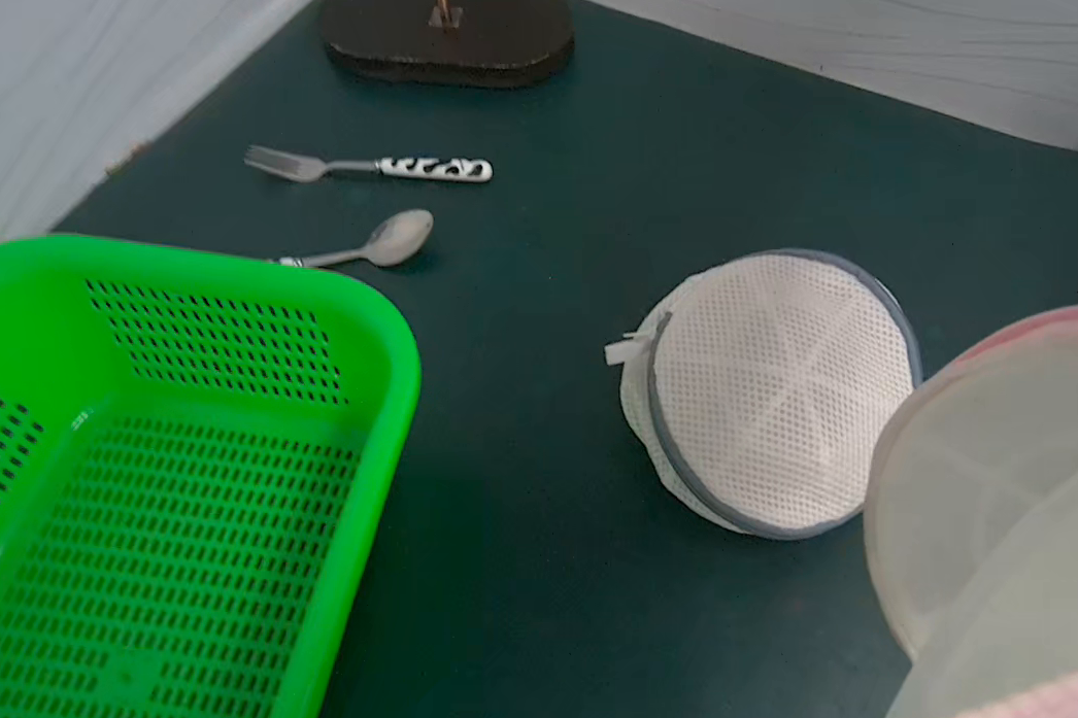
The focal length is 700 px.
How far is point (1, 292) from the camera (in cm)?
35.5
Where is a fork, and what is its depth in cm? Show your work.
Location: (301, 169)
Opposite edges: (244, 162), (491, 177)
Span in the image = √((491 - 244)² + (177 - 162)²) = 247 px
True span ≈ 18.3 cm
Distance = focal length · true span / span in the image = 700 · 18.3 / 247 = 51.9 cm
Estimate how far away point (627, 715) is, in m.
0.359
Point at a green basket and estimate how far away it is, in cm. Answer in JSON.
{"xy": [5, 611], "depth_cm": 36.1}
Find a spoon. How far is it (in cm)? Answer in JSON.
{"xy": [397, 237], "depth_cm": 48.4}
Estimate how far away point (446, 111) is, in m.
0.566
